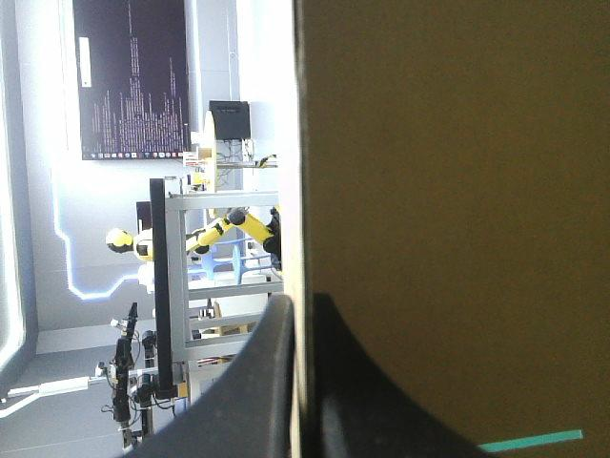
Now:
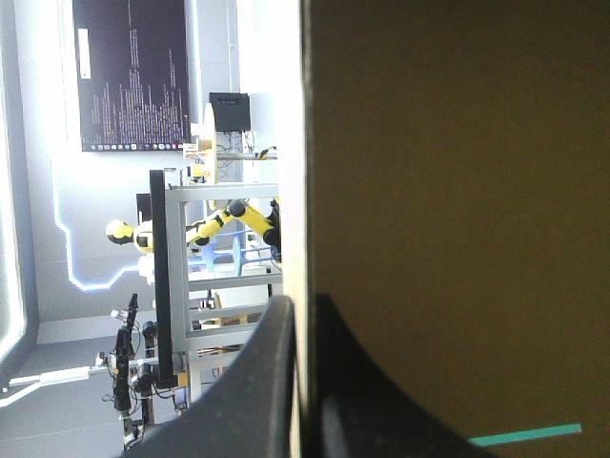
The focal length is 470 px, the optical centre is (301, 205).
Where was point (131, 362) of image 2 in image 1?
[130, 372]
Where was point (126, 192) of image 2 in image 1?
[126, 200]
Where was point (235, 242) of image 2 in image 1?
[235, 251]
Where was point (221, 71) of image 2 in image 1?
[221, 79]
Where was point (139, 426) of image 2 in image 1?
[139, 438]
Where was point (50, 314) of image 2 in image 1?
[50, 323]
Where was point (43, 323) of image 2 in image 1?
[42, 333]
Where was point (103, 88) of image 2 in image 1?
[104, 96]
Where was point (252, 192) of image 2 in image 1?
[252, 200]
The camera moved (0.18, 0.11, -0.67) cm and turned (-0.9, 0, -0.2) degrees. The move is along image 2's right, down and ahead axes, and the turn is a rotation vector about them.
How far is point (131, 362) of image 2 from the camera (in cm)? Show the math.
Same point in image 1: (130, 372)
Lens distortion: small
Without the rotation = (130, 372) rotated by (0.9, 0, 0.2) degrees = (130, 363)
Parallax in x = 130 - 131 = -1 px, too small to triangulate
Depth ~ 172.0 cm
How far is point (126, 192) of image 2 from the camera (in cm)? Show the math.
Same point in image 1: (126, 200)
Lens distortion: small
Without the rotation = (126, 200) rotated by (0.9, 0, 0.2) degrees = (126, 192)
Parallax in x = 126 - 126 = 0 px, too small to triangulate
Depth ~ 509.9 cm
